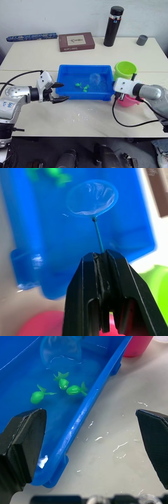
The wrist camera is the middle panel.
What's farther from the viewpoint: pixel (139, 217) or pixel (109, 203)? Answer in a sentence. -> Comparing pixel (139, 217) with pixel (109, 203), the object at greater depth is pixel (139, 217).
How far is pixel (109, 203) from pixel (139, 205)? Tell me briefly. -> Straight-line distance, pixel (109, 203) to pixel (139, 205): 69 millimetres.
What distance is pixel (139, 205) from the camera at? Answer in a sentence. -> Looking through the camera, pixel (139, 205) is about 218 millimetres away.
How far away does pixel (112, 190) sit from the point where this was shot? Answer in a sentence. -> In this image, the depth of pixel (112, 190) is roughly 183 millimetres.
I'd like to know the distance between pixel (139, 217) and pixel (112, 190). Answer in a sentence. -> As the crow flies, pixel (139, 217) to pixel (112, 190) is 70 millimetres.
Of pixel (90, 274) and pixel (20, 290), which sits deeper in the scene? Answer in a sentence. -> Given pixel (90, 274) and pixel (20, 290), the farther one from the lens is pixel (20, 290).
